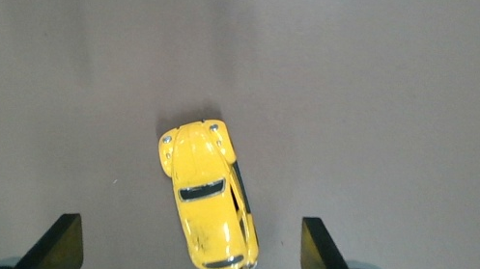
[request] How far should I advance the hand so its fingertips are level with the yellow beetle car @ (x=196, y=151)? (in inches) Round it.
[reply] 3 in
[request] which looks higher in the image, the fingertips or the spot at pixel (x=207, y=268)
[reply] the fingertips
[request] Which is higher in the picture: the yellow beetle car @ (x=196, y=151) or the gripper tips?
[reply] the yellow beetle car @ (x=196, y=151)
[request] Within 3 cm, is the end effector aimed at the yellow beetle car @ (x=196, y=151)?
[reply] yep
